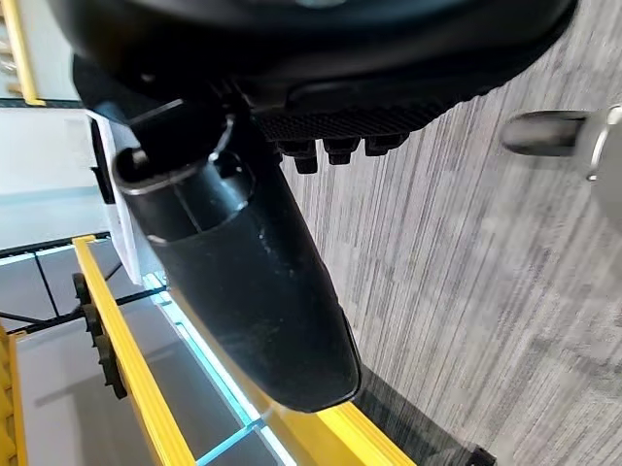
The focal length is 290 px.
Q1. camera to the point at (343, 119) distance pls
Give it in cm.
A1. about 6.6 centimeters

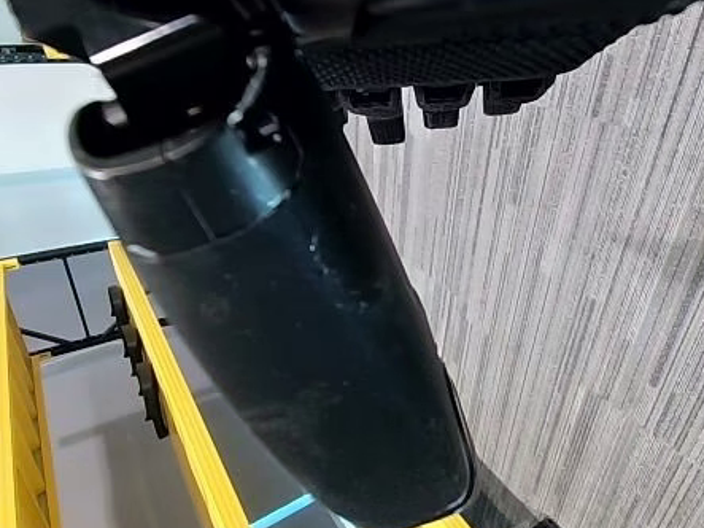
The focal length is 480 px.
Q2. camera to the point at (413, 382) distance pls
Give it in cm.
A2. about 8.1 centimeters

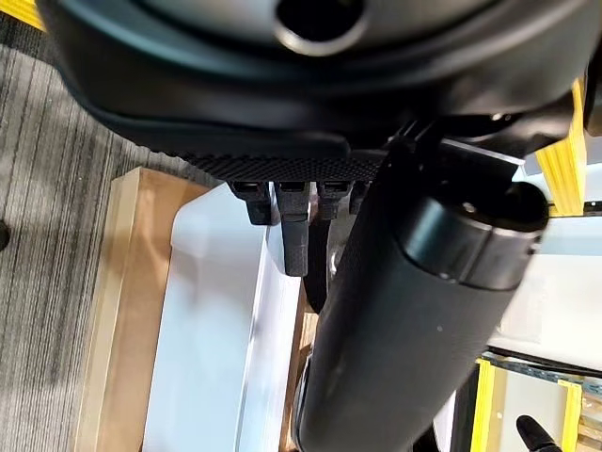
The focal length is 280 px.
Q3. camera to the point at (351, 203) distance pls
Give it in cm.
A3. about 14.9 centimeters

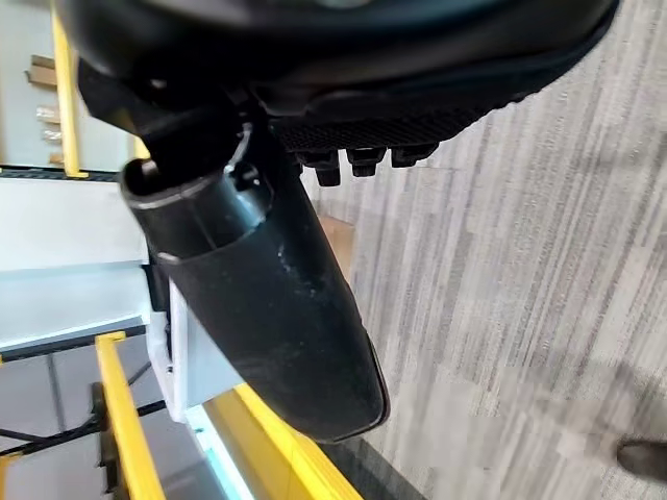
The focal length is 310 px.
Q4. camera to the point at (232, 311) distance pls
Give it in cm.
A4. about 6.5 centimeters

